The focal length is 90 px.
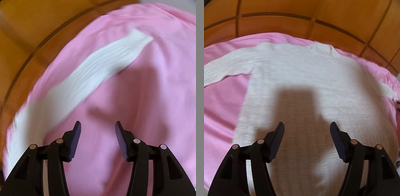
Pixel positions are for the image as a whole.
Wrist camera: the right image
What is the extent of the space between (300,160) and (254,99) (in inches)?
5.40

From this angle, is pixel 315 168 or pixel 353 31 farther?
pixel 353 31

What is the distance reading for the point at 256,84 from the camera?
0.613ft

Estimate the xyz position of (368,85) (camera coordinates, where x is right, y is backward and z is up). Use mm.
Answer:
(267, -304, 53)

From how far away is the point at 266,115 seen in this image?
0.155 metres

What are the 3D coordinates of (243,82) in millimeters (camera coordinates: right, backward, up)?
(-149, -203, 41)

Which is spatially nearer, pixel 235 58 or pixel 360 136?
pixel 360 136

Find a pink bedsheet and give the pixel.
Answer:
(208,114)

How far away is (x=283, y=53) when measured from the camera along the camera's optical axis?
263mm

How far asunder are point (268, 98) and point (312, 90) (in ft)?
0.317

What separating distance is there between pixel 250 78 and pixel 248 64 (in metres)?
0.063

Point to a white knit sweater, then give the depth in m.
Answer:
(300, 90), 0.205 m

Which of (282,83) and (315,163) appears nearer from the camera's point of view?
(315,163)

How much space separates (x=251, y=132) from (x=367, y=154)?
157mm

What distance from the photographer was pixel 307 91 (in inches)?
8.14

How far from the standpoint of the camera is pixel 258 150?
0.063 m

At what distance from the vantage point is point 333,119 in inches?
6.98

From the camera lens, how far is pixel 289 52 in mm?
274

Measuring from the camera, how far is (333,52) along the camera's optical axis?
36.5 cm
